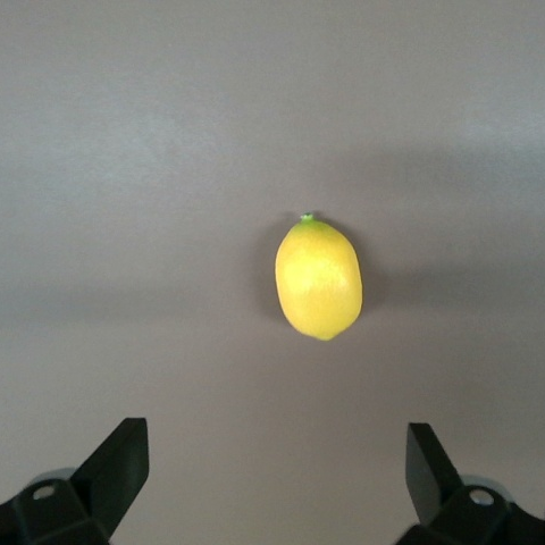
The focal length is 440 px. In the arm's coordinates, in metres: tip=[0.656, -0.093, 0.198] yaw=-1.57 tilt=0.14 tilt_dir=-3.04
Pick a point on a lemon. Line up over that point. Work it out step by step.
Lemon: pixel (316, 267)
Spot straight below the gripper: (287, 316)
Offset right in the picture: about 0.020 m
Offset up in the picture: about 0.037 m
Picture right, in the arm's axes = (cos(yaw), sin(yaw)) = (cos(-1.57), sin(-1.57)) = (0.001, -1.000)
Picture up, in the arm's axes = (-sin(yaw), cos(yaw)) = (1.000, 0.001)
Move = offset right * picture right + offset up * picture up = 0.020 * (0.001, -1.000) + 0.037 * (1.000, 0.001) = (0.037, -0.020) m
New position = tip + move = (0.656, -0.093) + (0.037, -0.020) = (0.693, -0.113) m
Length of the move = sqrt(0.037^2 + (-0.020)^2) = 0.042 m
Lined up before the move (within 0.02 m)? 0.042 >= 0.02, so no
